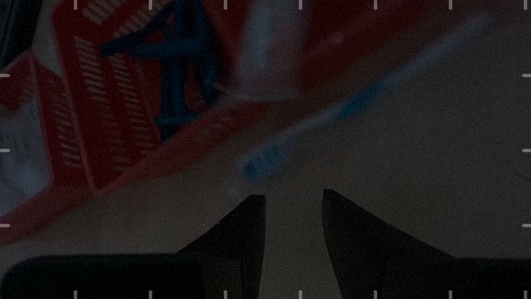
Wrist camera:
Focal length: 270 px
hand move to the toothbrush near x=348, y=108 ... right by 4 centimeters, then up by 2 centimeters, then forward by 7 centimeters
